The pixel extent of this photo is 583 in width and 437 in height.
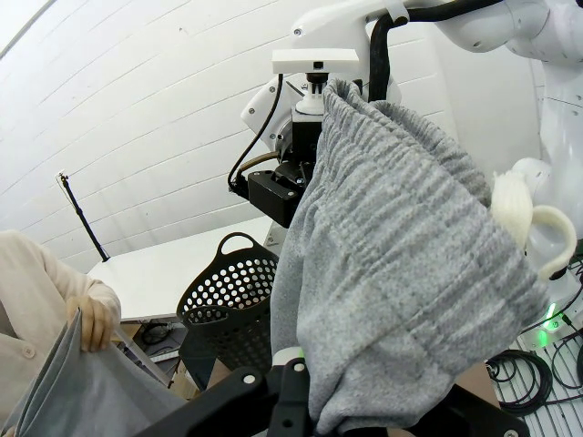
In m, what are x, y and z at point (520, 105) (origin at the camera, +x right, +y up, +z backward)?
(1.251, 0.644, -1.399)

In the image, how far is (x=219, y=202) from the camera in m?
1.856

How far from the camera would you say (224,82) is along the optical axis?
62.55 inches

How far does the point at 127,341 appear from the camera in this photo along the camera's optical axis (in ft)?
5.763

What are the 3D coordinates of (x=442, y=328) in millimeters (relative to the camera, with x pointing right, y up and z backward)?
(35, -24, -69)

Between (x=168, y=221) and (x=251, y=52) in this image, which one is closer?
(x=251, y=52)

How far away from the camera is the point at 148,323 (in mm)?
2545

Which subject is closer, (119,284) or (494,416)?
(494,416)

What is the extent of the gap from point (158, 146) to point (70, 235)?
1.142 m

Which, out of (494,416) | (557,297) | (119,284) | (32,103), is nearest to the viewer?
(494,416)

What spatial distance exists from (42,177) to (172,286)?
1694 millimetres

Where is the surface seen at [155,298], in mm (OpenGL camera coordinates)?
(-499, -275, -1127)

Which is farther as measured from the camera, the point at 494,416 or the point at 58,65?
the point at 58,65

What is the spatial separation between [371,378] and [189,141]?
1.824 meters

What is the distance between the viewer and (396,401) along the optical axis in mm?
70

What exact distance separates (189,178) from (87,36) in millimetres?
1115

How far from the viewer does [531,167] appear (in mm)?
566

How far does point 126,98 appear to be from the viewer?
5.413 ft

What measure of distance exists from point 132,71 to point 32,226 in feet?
5.416

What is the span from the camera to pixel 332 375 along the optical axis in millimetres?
79

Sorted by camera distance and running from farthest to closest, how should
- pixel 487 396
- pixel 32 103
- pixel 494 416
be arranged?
pixel 32 103 > pixel 487 396 > pixel 494 416

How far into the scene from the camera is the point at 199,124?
66.33 inches
